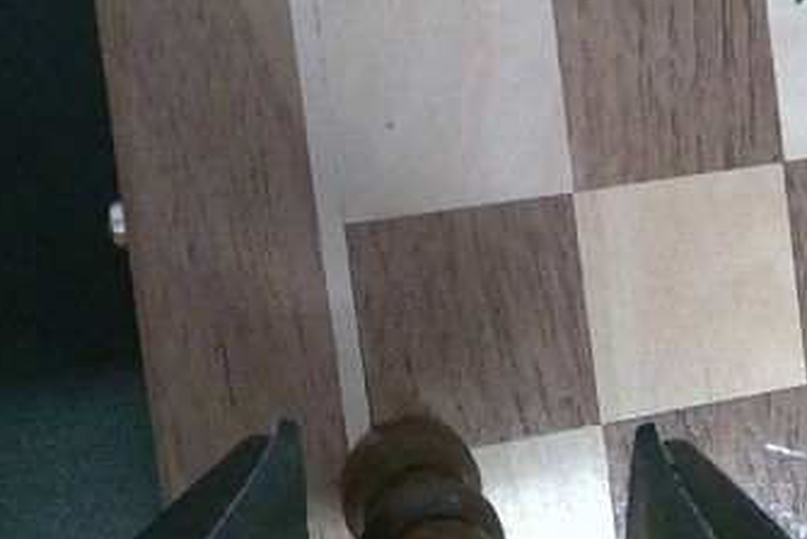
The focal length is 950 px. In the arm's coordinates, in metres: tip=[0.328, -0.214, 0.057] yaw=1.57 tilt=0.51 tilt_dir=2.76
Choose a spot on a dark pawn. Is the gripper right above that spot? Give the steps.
Dark pawn: at (421, 518)
Spot straight below the gripper: (446, 449)
Gap right in the picture ≈ -0.004 m
Gap up in the picture ≈ -0.005 m
Picture right, in the arm's axes = (cos(yaw), sin(yaw)) = (cos(1.57), sin(1.57)) = (0.001, 1.000)
Picture up, in the arm's axes = (-sin(yaw), cos(yaw)) = (-1.000, 0.001)
Move = gap right × picture right + gap up × picture up = -0.004 × (0.001, 1.000) + (-0.005) × (-1.000, 0.001) = (0.005, -0.004) m
New position = tip + move = (0.328, -0.214) + (0.005, -0.004) = (0.333, -0.218) m
Distance to move = √(0.005² + (-0.004)²) = 0.006 m
Lined up (within 0.02 m)? 0.006 < 0.02, so yes
